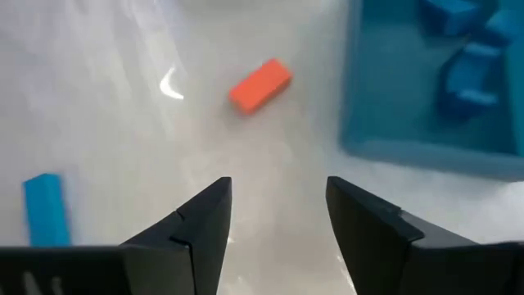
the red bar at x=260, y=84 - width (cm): 3
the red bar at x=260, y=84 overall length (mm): 61
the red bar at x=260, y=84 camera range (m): 0.26
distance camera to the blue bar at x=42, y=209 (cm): 22
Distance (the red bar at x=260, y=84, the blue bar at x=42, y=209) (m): 0.22
